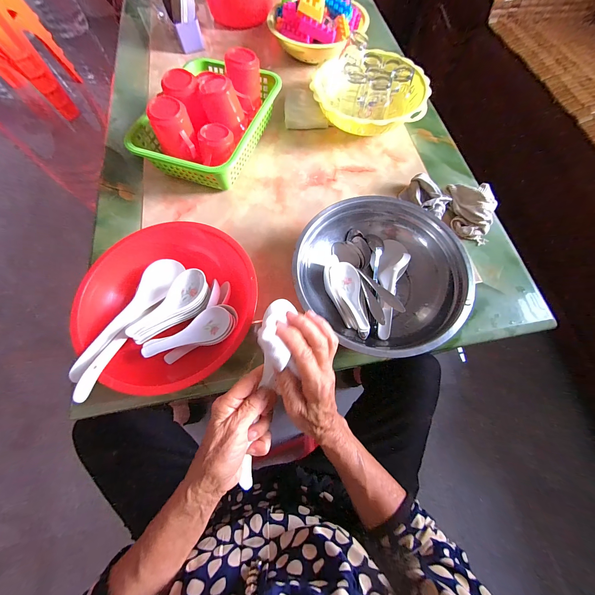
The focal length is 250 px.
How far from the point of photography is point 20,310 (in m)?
1.00

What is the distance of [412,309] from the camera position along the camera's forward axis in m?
0.41

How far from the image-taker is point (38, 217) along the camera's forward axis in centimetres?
109.9

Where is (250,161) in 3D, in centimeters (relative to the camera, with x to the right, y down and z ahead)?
(-10.1, -29.1, 53.6)

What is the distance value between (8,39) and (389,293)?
1809 mm

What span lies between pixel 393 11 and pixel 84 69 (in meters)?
2.14

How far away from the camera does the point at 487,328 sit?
0.41 meters

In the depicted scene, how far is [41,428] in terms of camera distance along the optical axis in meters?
1.11

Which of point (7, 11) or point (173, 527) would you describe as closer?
point (173, 527)

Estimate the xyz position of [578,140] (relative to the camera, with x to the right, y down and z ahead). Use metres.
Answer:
(0.773, -0.431, 0.690)

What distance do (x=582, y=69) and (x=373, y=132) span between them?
2.483ft

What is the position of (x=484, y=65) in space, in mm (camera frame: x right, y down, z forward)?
(681, -847, 915)

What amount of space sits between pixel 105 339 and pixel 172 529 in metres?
0.23

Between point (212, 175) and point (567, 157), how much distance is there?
0.99 meters

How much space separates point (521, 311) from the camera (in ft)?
1.35

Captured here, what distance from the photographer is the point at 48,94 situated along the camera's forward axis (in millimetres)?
1245

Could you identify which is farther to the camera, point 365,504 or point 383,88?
point 383,88

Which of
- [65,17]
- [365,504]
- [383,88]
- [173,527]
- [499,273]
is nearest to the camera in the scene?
[173,527]

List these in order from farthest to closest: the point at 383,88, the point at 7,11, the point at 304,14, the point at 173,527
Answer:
the point at 7,11 → the point at 304,14 → the point at 383,88 → the point at 173,527

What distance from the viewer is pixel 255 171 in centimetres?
53.2

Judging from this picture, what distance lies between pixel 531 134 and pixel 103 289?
125.7 centimetres

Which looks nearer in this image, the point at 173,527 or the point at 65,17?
the point at 173,527

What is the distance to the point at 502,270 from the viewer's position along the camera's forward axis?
0.45m
